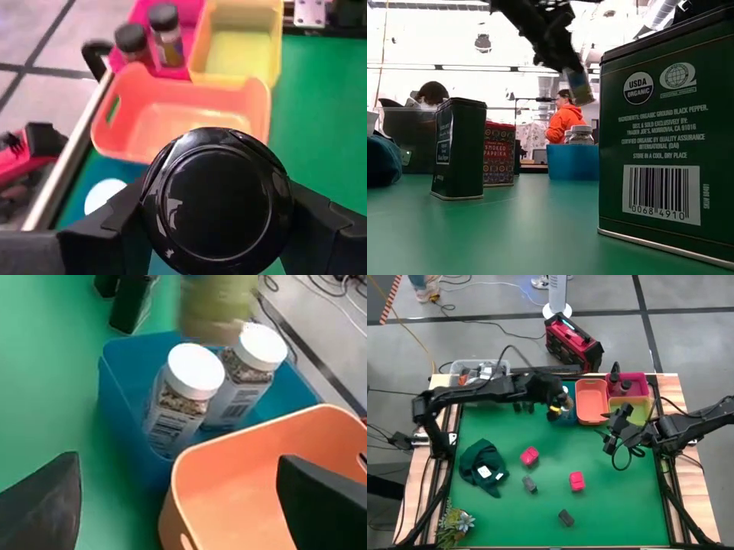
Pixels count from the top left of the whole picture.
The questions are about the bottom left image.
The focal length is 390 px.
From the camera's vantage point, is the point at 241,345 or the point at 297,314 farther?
the point at 297,314

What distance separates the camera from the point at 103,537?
0.310m

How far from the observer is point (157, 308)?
50.1 centimetres

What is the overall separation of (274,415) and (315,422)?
2.41 inches

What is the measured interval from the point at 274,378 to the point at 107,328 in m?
0.193

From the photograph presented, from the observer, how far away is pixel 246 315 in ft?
0.736

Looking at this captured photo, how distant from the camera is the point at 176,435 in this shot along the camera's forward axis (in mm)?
327

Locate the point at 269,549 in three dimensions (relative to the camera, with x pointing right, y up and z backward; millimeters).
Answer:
(73, -117, -348)

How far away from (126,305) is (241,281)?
23.4 cm

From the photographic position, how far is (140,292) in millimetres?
403

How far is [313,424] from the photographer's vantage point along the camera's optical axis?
0.371 metres

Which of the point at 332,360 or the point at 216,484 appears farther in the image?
the point at 332,360

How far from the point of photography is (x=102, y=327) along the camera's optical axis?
444mm

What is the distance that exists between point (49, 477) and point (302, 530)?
6.0cm

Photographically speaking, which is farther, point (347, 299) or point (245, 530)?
point (347, 299)

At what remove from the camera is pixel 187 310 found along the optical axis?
8.96 inches

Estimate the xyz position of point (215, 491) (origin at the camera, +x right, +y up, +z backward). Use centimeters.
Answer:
(2.7, -7.0, -36.1)
